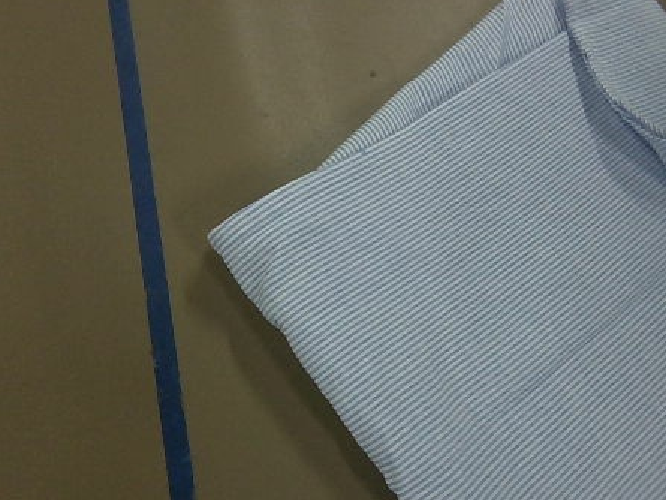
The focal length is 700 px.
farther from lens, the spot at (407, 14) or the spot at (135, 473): the spot at (407, 14)
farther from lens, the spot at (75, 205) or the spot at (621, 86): the spot at (621, 86)
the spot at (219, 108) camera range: 33.6 centimetres
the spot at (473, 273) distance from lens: 32.2 centimetres
